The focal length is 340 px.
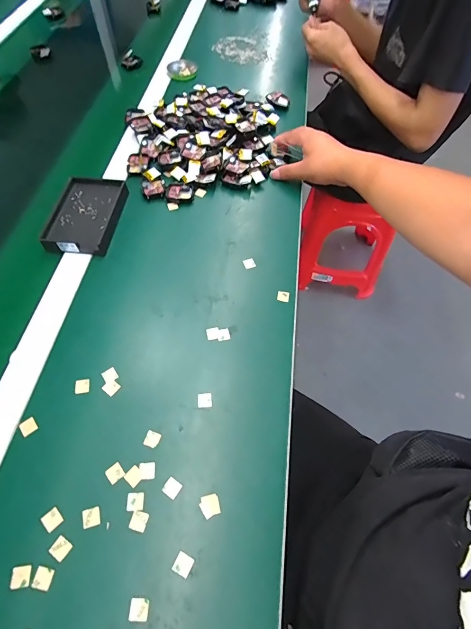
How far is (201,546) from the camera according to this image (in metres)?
0.320

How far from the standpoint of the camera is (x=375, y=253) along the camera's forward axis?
3.879 ft

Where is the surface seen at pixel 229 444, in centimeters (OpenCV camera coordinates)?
(-0.7, 14.2, 36.7)

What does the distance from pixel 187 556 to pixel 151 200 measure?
18.74 inches

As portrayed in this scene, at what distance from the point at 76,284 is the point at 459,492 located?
49.7 centimetres

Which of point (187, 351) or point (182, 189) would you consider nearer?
point (187, 351)

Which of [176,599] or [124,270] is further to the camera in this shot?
[124,270]

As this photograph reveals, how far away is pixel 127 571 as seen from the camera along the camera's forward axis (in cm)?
31.0

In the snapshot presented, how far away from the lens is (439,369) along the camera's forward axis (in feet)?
3.748

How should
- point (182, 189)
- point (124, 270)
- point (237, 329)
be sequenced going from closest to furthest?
1. point (237, 329)
2. point (124, 270)
3. point (182, 189)

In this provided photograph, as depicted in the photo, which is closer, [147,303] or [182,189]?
[147,303]

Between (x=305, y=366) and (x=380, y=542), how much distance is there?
91.7 centimetres

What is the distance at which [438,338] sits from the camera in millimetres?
1142

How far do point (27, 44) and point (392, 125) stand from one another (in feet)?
2.914

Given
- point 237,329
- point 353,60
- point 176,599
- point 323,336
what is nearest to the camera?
point 176,599

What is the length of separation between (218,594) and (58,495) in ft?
0.591

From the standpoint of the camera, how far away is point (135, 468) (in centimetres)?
35.1

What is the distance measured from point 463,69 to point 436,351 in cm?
83.2

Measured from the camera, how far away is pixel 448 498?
0.310m

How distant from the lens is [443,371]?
1.137 metres

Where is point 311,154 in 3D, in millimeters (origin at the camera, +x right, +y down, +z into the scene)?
(117, -247, 519)

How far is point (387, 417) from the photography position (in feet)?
3.725

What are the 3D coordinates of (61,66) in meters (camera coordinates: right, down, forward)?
(-0.623, -0.886, 1.200)
